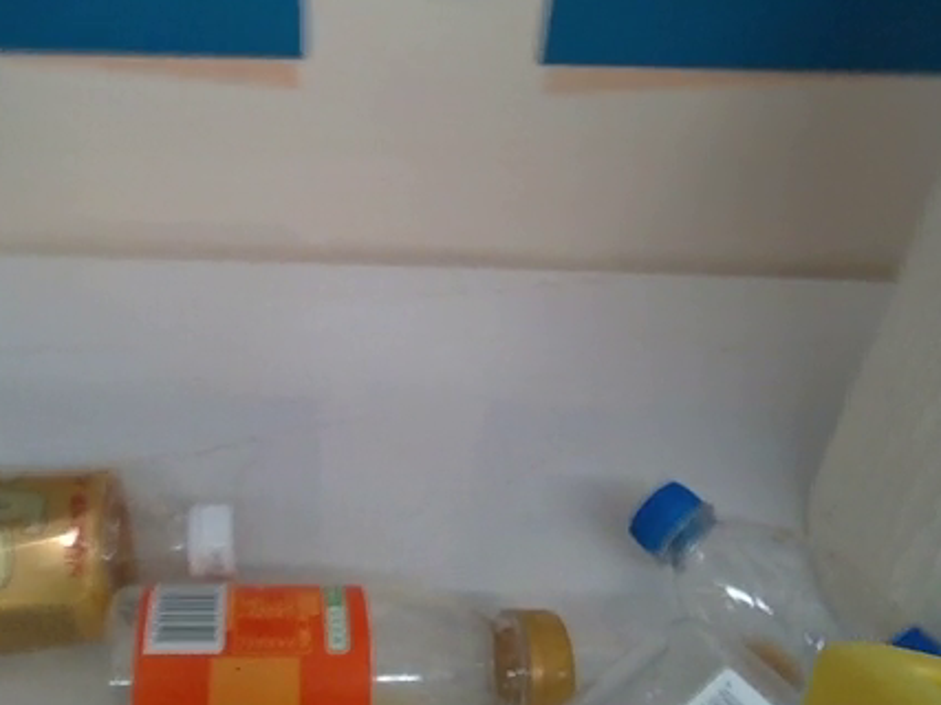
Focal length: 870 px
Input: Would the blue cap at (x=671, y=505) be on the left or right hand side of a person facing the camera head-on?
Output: left
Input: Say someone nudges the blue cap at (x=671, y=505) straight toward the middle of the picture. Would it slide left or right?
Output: left
